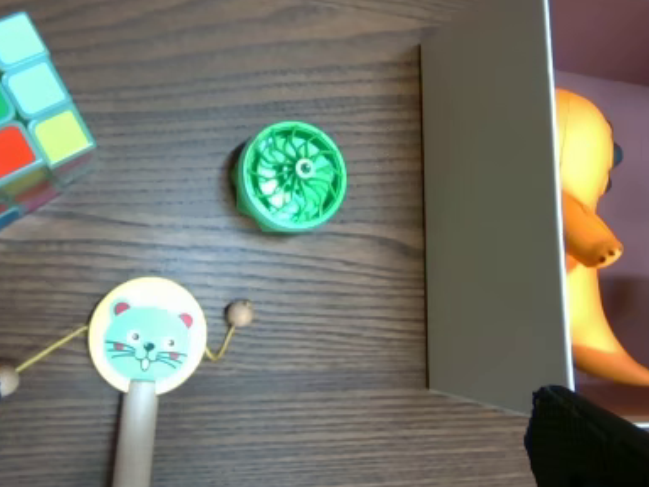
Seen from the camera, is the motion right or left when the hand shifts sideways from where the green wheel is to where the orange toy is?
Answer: Right.
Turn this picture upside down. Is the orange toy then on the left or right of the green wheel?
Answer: Left.
